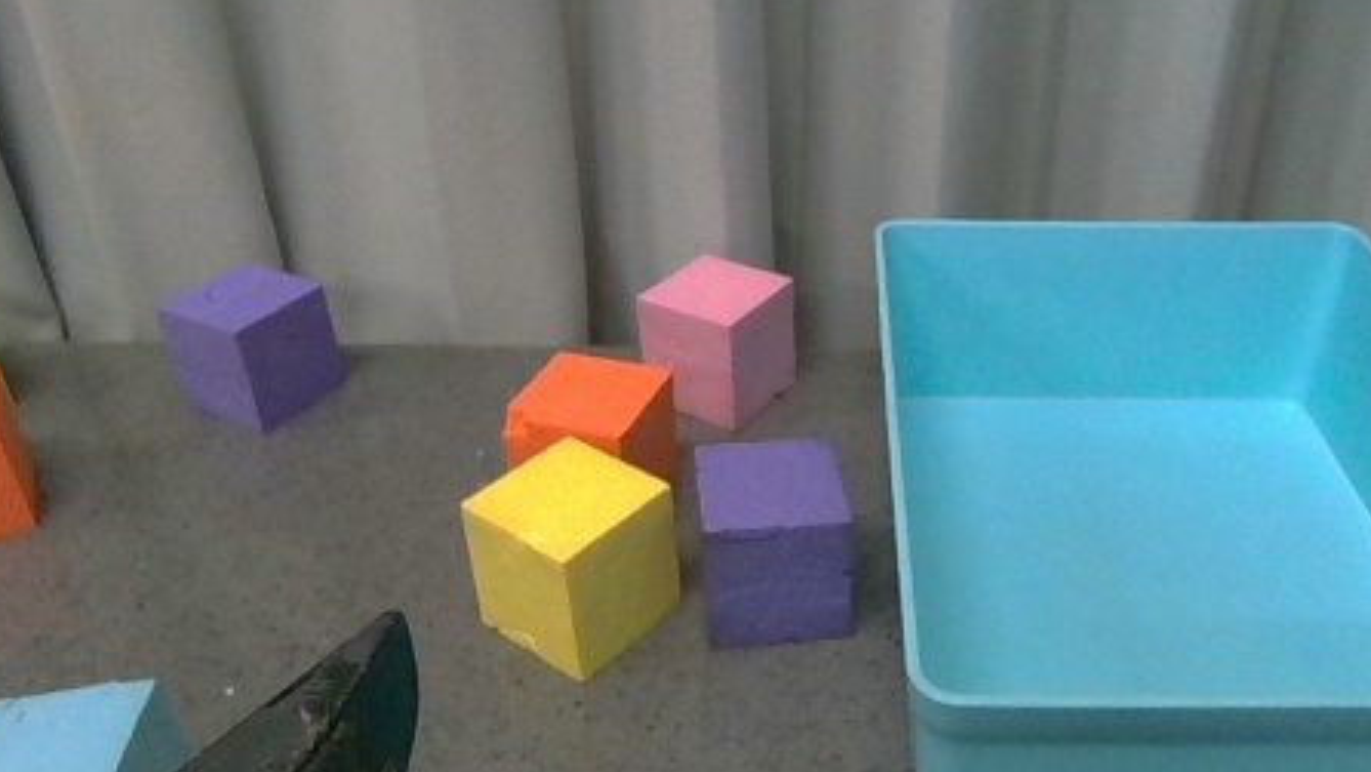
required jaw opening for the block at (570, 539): 3.7 inches.
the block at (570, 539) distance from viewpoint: 17.7 inches.
